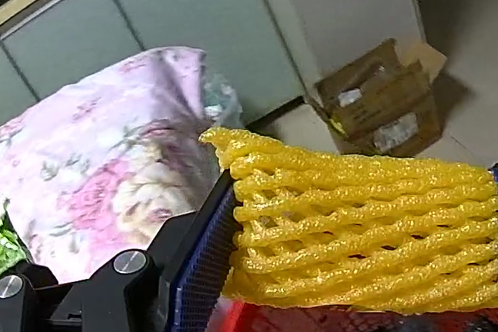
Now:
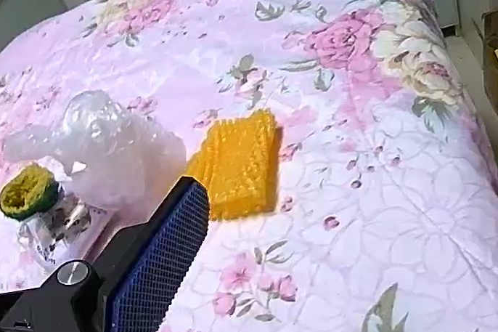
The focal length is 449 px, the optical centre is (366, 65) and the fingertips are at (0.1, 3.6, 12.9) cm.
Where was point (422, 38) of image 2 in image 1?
[155, 184]
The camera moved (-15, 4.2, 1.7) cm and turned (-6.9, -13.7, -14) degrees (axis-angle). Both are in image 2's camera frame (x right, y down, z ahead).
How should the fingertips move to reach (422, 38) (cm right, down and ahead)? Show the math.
Same point in image 1: (155, 184)
Lens distortion: too large to triangulate
Estimated depth ≈ 36.1 cm
Right of the camera = (x - centre x) · depth / focal length = (422 - 366) · 36.1 / 449 = 4.5 cm
Down from the camera = (y - centre y) · depth / focal length = (38 - 65) · 36.1 / 449 = -2.2 cm
From the fingertips = (right, down, depth) - fingertips = (4.5, -2.2, 36.1) - (0.1, 3.6, 12.9) = (4.4, -5.8, 23.2) cm
Would the fingertips close on that exact spot? no
